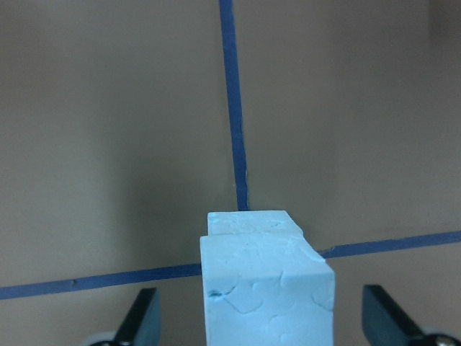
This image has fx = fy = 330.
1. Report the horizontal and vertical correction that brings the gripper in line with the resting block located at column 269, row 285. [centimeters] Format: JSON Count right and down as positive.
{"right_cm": 0.4, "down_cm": -1.0}
